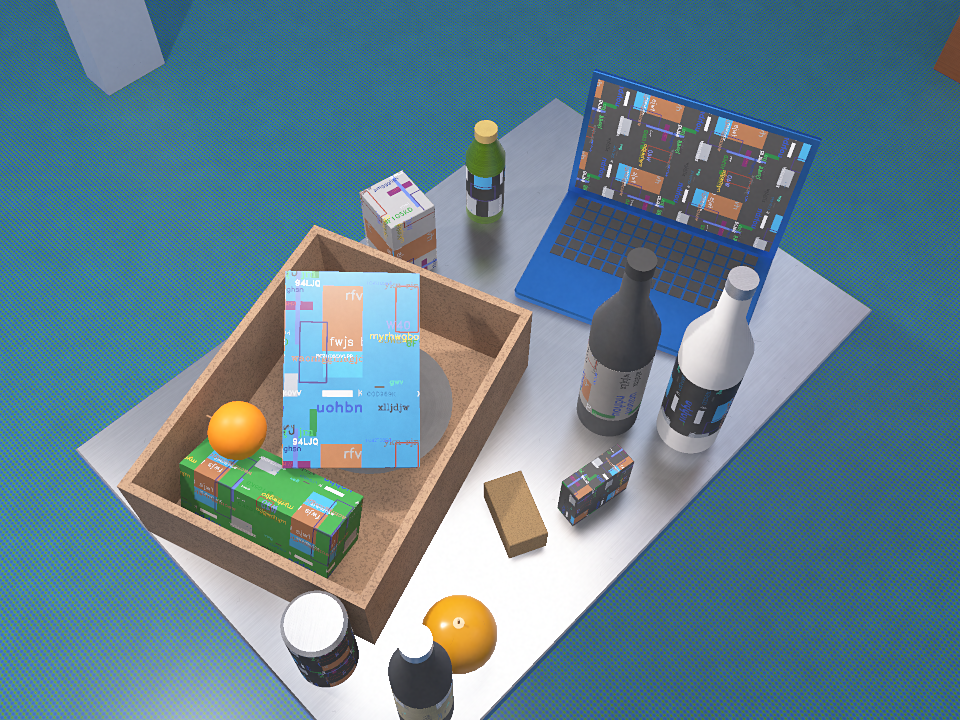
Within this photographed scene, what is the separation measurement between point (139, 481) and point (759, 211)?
846 millimetres

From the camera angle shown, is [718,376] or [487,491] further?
[487,491]

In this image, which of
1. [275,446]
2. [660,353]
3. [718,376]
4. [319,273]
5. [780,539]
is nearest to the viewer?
[718,376]

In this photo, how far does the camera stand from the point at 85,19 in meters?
2.506

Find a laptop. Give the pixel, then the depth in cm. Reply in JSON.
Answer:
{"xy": [666, 203], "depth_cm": 135.9}

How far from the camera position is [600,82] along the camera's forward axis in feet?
4.236

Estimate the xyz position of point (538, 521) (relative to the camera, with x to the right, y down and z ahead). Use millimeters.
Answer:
(66, 182, 1107)

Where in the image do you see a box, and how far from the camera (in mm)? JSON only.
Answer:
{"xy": [273, 505], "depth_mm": 1056}

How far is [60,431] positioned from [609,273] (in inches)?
54.72

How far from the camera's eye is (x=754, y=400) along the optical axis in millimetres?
1238

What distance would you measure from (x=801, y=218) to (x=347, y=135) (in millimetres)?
1201

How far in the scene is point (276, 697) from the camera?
72.73 inches

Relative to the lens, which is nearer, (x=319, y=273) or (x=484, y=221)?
(x=319, y=273)

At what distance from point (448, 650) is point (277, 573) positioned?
0.632 ft

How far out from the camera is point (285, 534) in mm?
1068

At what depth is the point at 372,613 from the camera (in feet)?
3.296

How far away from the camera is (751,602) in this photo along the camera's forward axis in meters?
1.952

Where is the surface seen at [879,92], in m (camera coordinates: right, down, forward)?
(1.111, -0.744, 2.738)

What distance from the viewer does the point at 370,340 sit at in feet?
3.651
